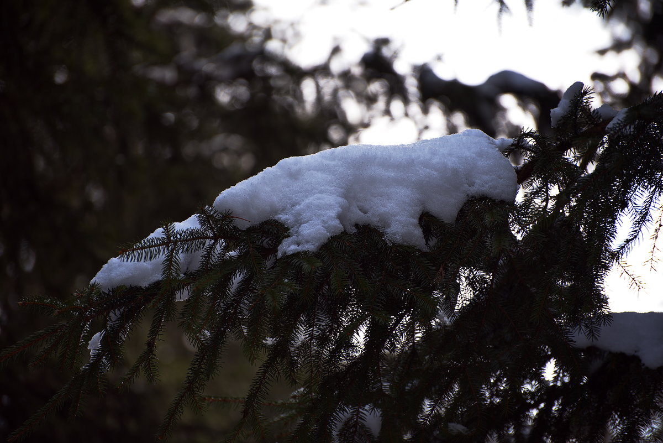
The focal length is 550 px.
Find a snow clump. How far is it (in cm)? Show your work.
Position in the image: (350, 196)
Opposite edges: (91, 282), (506, 159)
Apparent size = √((506 − 91)² + (282 − 159)²) = 433 px
True size ≈ 42.0 cm
Depth = focal length × true size ÷ apparent size = 550 × 42.0 ÷ 433 = 53.3 cm
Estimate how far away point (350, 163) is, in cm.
54.9
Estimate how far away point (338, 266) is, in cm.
46.6
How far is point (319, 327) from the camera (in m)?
0.511
